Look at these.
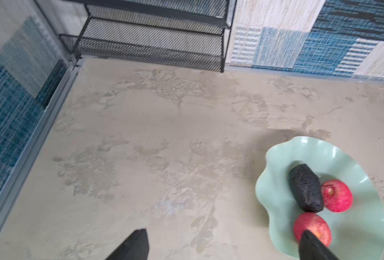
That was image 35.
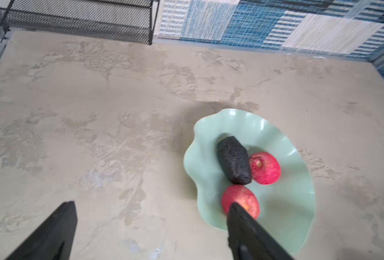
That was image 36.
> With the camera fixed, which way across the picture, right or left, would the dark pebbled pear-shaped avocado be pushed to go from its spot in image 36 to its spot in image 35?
right
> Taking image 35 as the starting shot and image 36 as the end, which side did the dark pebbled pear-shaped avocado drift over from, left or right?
right
